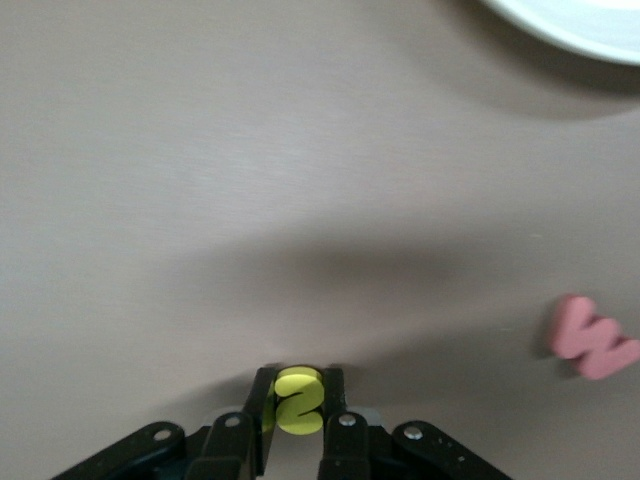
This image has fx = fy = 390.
Ranking the point at column 151, row 429 and the point at column 234, row 221 by distance from the camera, which comes out farther? Answer in JSON.
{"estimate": "point at column 234, row 221"}

